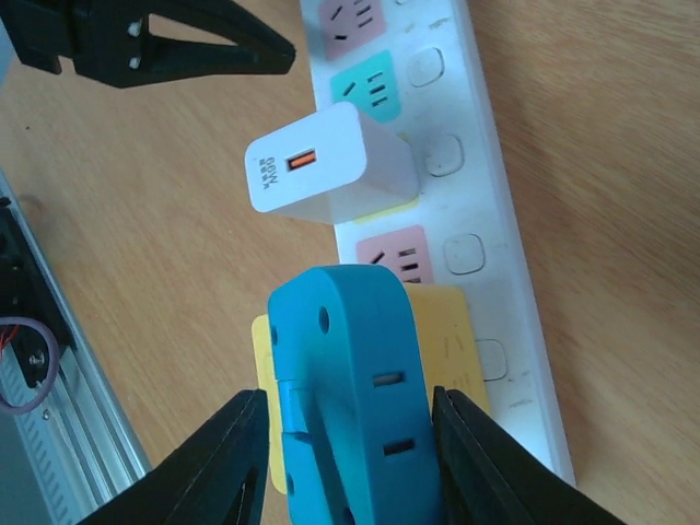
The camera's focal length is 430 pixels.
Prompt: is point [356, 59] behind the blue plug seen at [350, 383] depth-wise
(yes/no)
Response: Yes

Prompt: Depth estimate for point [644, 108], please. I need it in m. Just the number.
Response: 0.167

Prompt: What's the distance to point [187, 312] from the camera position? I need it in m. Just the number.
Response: 0.301

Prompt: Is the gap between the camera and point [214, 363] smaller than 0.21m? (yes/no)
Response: No

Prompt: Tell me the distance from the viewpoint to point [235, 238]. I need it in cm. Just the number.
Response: 28.0

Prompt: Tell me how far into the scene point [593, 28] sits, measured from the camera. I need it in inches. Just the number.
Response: 7.0

